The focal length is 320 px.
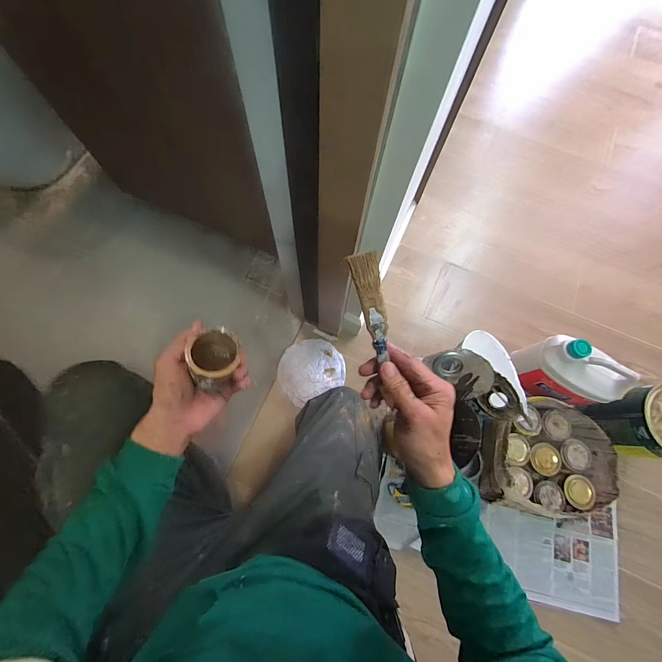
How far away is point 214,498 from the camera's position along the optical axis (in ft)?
1.995

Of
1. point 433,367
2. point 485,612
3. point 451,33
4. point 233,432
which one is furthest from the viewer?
point 233,432

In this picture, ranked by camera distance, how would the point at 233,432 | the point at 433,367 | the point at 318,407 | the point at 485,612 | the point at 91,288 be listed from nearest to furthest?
the point at 485,612 < the point at 433,367 < the point at 318,407 < the point at 233,432 < the point at 91,288

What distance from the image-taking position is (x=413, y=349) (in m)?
0.925

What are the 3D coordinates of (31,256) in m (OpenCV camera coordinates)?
(-0.955, -0.237, 1.015)

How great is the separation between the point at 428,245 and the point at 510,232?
1.101 ft

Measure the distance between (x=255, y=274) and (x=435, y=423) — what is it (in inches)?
32.56

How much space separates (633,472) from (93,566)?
4.207ft

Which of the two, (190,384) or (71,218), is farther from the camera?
(71,218)

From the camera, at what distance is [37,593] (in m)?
0.288

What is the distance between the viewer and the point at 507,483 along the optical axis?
0.737 meters

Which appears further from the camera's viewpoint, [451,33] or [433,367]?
[433,367]

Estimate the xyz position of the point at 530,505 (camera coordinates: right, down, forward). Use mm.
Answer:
(452, 396, 720)

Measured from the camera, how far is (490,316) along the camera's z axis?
96.5 cm

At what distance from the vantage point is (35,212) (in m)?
1.054

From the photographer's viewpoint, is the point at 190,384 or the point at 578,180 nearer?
the point at 190,384

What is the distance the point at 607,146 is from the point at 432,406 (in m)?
1.434

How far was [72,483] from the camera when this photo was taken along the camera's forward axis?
385 mm

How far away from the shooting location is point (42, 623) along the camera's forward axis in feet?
0.932

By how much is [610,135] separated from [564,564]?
141.9cm

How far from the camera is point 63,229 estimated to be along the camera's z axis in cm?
104.4

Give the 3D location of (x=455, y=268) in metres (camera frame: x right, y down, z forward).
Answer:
(0.398, -0.200, 1.017)

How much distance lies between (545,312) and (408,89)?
3.145 feet
